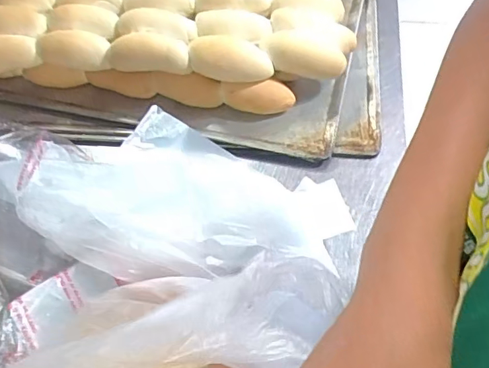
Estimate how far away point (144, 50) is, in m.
0.51
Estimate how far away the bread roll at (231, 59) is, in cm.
51.3
